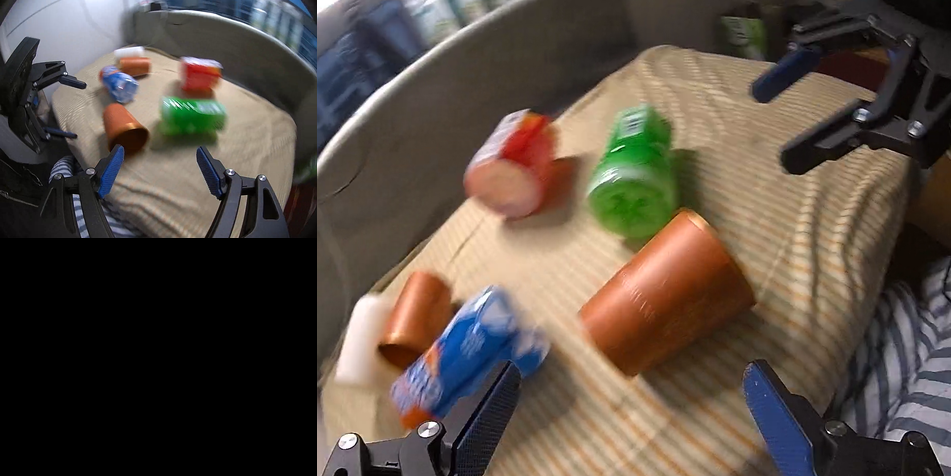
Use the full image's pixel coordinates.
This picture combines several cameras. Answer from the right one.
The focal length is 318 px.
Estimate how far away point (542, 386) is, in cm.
21.1
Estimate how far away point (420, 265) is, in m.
0.336
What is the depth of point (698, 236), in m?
0.155
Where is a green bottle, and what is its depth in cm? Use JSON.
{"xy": [633, 175], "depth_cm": 20.4}
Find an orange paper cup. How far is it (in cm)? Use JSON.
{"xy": [667, 297], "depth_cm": 15.7}
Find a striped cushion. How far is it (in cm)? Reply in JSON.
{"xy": [818, 222], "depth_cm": 21.1}
